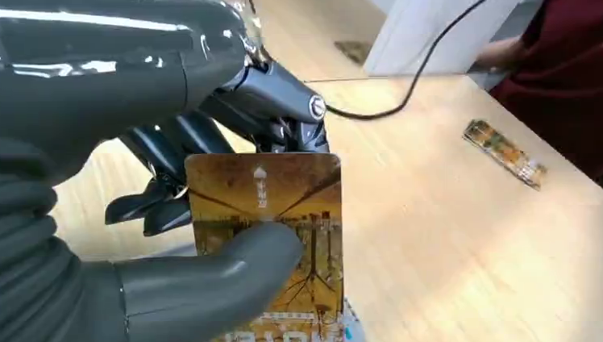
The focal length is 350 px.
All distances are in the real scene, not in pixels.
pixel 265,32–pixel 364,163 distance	205 millimeters
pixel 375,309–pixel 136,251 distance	143 millimeters
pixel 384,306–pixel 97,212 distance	179 millimeters
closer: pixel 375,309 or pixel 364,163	Pixel 375,309
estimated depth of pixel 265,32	398 millimeters
